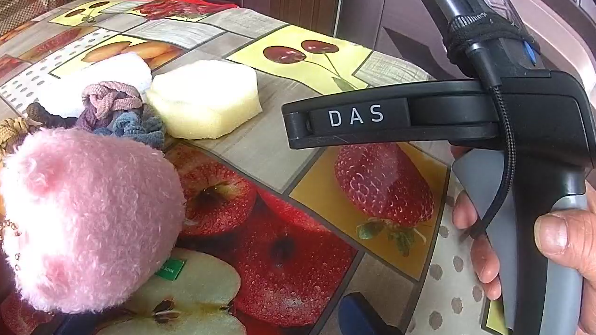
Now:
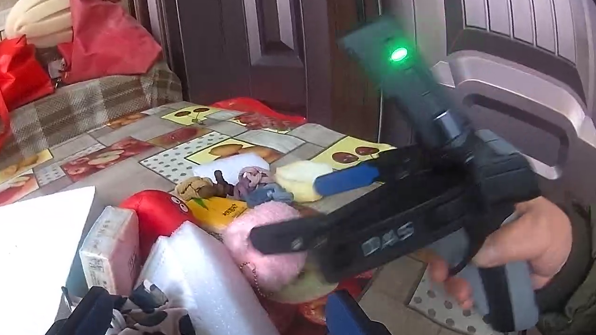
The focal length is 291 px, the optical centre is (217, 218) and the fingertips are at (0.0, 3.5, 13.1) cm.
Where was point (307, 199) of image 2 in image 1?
[203, 135]
